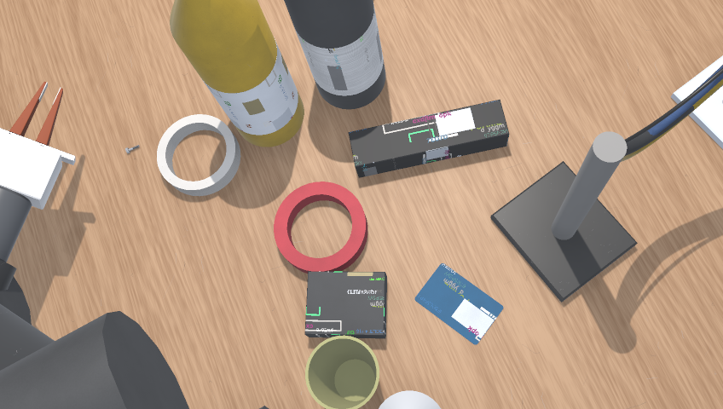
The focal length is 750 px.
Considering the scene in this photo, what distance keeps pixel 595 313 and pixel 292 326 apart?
0.338m

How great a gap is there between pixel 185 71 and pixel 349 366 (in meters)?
0.434

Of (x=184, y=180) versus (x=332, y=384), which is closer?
(x=332, y=384)

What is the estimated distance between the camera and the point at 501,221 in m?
0.850

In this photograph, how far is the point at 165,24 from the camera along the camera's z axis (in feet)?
3.254

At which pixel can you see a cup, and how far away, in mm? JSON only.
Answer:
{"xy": [342, 373], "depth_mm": 831}

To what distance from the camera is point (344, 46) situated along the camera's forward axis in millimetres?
778

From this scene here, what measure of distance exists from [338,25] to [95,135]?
0.395 metres

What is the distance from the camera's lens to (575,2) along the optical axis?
0.935 metres

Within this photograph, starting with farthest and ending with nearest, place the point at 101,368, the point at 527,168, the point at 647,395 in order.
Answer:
the point at 527,168 → the point at 647,395 → the point at 101,368

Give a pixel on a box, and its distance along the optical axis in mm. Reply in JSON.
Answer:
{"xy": [429, 138], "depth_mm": 861}

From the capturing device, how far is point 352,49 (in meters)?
0.791

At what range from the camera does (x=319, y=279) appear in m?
0.840

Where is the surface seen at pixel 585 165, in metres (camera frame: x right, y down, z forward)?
(0.189, -0.033, 0.634)

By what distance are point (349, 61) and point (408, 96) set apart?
13.3cm

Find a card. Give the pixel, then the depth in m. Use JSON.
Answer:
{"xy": [459, 303], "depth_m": 0.842}

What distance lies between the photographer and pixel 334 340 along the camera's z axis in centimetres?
74.3

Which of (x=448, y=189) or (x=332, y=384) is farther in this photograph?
(x=448, y=189)

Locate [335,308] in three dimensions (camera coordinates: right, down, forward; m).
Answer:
(-0.029, 0.114, 0.829)

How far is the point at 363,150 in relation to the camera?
2.841 feet
